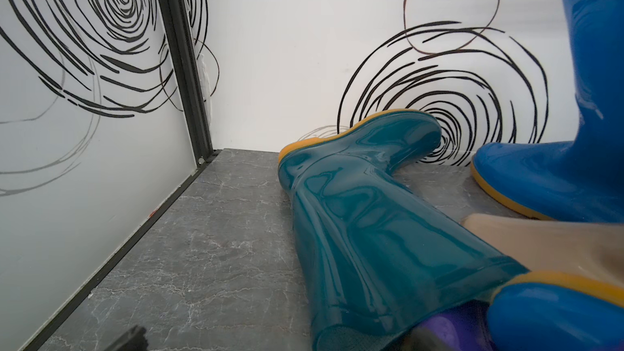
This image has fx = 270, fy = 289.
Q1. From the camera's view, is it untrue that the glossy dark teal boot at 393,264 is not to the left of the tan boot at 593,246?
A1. yes

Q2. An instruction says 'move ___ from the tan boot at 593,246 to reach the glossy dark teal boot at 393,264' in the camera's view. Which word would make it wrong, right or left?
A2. right

